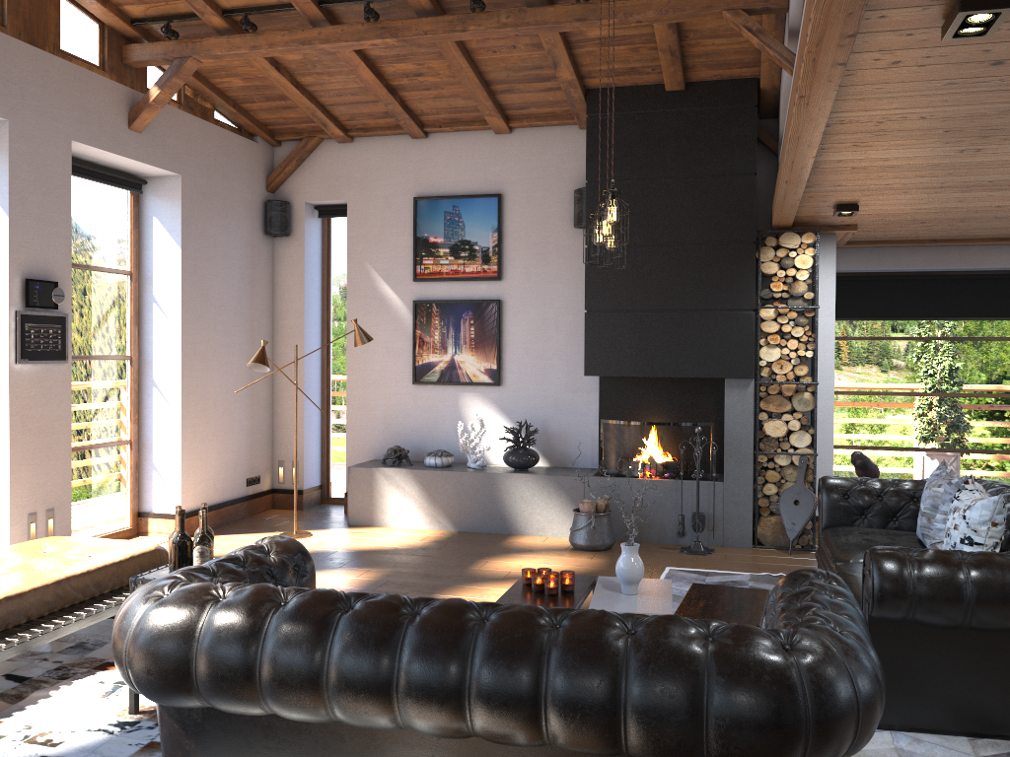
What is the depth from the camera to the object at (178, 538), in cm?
393.8
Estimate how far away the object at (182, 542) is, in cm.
385.8
